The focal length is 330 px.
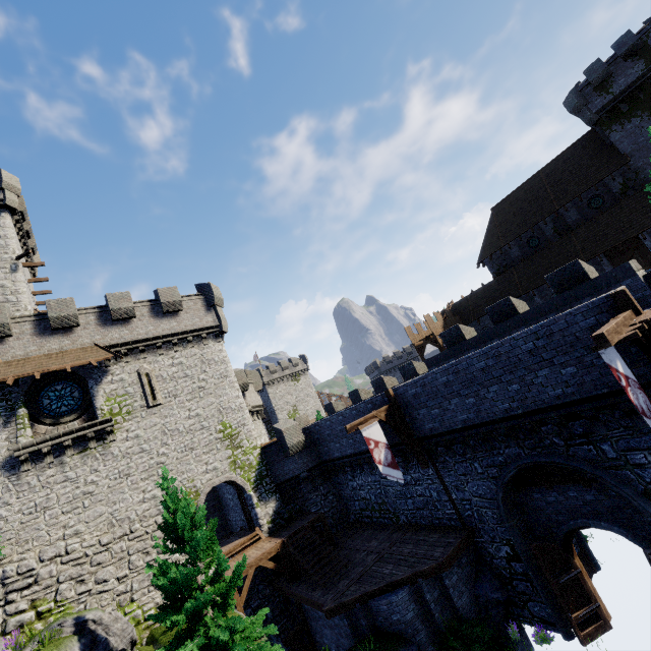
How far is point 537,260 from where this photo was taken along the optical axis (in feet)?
109

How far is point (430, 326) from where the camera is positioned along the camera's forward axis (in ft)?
115

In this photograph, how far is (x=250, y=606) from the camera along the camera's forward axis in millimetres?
17594

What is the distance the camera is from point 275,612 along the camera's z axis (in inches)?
703

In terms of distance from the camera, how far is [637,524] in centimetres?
1095

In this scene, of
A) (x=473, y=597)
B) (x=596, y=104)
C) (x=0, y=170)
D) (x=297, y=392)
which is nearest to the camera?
(x=473, y=597)

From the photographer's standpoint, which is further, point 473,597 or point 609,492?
point 473,597

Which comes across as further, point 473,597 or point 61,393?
point 61,393

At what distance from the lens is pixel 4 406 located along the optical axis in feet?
55.1

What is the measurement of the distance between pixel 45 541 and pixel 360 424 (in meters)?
16.0

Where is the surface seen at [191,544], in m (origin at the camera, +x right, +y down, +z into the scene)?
(-4.68, 7.67, 11.38)

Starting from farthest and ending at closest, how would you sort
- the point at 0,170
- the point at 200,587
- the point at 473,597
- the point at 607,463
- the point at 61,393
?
the point at 0,170 → the point at 61,393 → the point at 473,597 → the point at 200,587 → the point at 607,463

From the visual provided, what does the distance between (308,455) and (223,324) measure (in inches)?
444

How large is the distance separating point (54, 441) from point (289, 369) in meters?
46.6

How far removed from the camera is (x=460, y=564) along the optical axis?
46.5ft

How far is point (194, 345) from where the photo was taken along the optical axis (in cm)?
2316

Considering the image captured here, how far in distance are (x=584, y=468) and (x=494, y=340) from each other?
20.7 ft

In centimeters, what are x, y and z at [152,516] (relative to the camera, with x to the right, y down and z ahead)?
(-950, 1045, 1783)

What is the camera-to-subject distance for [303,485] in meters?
22.1

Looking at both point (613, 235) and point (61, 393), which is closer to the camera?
point (61, 393)

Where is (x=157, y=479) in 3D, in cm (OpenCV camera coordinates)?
(-965, 883, 1866)

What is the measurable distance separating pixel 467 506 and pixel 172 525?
40.9 ft

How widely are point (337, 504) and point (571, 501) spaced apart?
14401 millimetres
